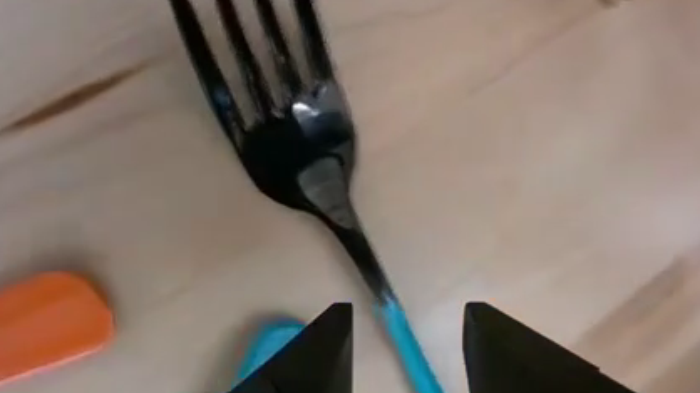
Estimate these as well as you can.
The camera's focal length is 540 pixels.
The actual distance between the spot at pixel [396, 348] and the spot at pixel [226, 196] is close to 2.6 inches.
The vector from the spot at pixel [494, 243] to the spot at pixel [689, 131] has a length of 3.0 inches.
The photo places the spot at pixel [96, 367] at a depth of 4.6 inches.
